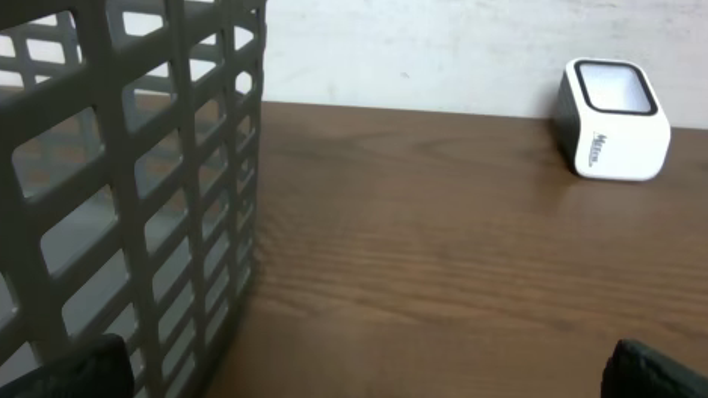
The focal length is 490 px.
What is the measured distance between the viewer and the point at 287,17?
22.30 inches

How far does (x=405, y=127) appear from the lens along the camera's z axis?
22.61 inches

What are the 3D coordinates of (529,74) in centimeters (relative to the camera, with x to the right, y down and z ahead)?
(21.1, -15.0, 58.1)

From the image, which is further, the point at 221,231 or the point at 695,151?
the point at 695,151

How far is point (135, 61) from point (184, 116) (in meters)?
0.04

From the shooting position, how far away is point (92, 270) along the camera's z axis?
13.4 cm

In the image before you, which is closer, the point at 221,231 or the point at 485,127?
the point at 221,231

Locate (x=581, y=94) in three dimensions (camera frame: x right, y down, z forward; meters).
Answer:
(0.229, -0.106, 0.483)

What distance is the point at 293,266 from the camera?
0.37 m

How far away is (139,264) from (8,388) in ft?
0.29

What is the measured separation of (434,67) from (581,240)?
28.2 centimetres

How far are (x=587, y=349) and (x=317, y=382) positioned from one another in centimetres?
17.3

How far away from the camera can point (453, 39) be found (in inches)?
22.27

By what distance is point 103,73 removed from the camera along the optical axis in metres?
0.12

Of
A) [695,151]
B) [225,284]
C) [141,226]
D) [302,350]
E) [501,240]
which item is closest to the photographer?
[141,226]

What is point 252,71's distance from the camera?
0.23 meters

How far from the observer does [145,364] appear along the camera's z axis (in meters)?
0.18

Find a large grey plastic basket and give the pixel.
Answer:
(79, 148)
